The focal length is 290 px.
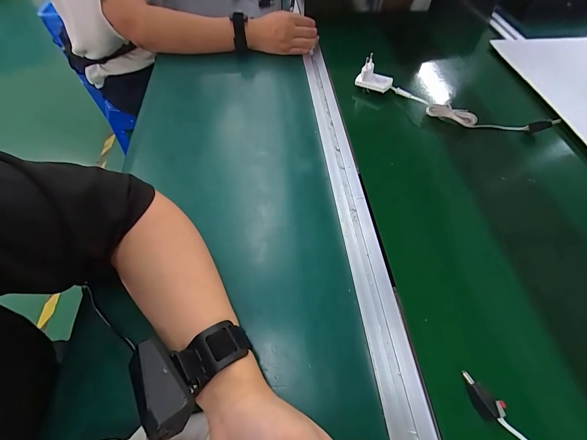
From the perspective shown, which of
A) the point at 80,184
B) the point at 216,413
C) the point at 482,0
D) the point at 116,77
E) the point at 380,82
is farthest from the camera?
the point at 116,77

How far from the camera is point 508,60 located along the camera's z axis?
2.107 ft

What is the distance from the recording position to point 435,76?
58.0 centimetres

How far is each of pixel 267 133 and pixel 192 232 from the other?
228mm

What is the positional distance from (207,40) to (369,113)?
1.254 ft

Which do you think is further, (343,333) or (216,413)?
(343,333)

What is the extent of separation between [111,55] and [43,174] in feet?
2.73

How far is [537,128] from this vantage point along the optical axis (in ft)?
1.53

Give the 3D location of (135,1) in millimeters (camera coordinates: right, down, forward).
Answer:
(-319, -443, 591)

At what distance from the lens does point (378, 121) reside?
0.56 m

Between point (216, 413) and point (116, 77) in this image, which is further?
point (116, 77)

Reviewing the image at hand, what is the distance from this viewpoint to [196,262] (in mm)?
281

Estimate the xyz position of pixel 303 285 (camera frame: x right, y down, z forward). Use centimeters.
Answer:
(1.2, 7.4, 33.2)

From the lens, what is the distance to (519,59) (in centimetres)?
64.4

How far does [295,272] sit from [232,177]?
0.19 metres

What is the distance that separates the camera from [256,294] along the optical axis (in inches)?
13.05

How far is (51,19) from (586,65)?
6.086 feet

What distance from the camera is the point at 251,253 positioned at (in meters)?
0.35

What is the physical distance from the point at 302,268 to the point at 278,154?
18.3cm

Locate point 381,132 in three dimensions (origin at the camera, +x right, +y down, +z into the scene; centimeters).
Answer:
(17.1, -17.1, 56.7)

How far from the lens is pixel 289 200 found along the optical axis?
0.38 metres

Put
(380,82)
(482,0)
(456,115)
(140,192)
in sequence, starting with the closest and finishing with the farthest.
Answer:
(140,192), (456,115), (380,82), (482,0)

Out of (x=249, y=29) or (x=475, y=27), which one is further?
(x=475, y=27)
